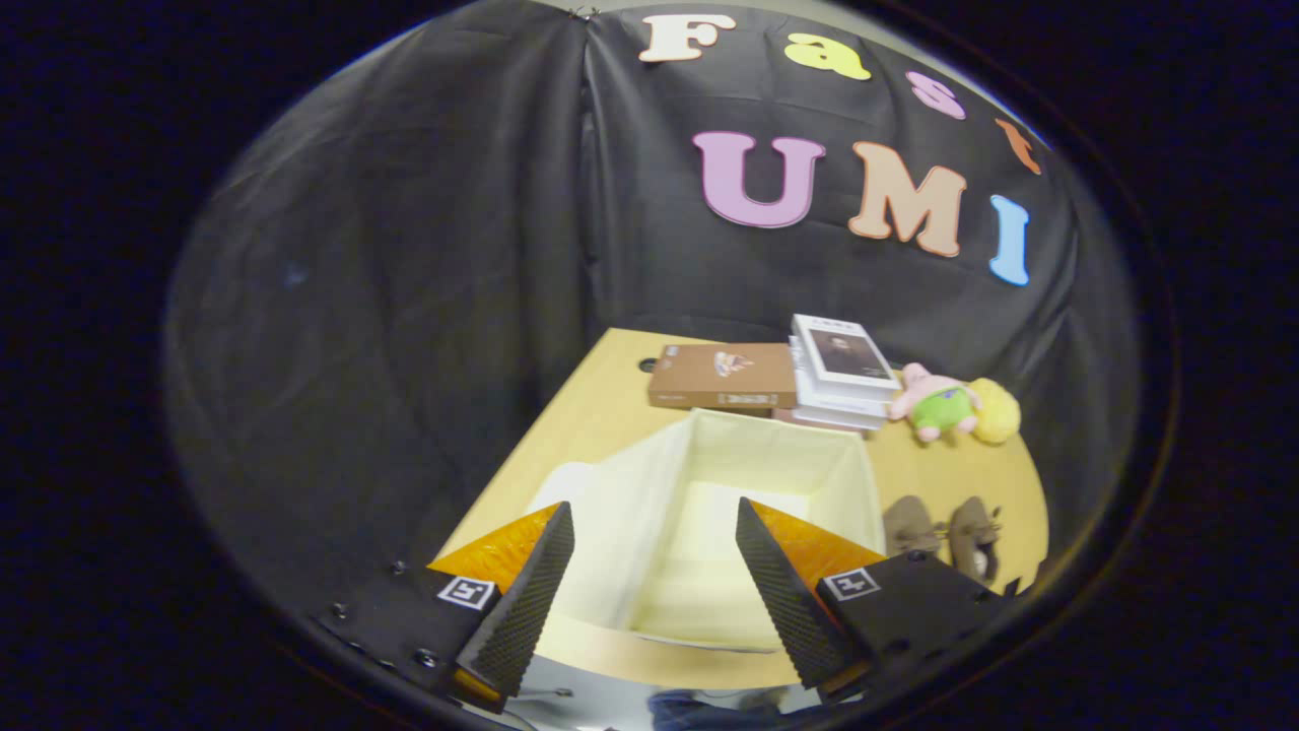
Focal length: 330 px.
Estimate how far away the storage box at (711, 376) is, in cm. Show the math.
True size ≈ 26.8 cm
Opposite edges: (652, 376), (794, 376)
Apparent size = 794 - 652 = 142 px
Depth = focal length · true size / apparent size = 330 · 26.8 / 142 = 62.3 cm
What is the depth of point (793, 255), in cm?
79.1
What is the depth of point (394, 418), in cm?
47.0
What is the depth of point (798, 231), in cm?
74.4
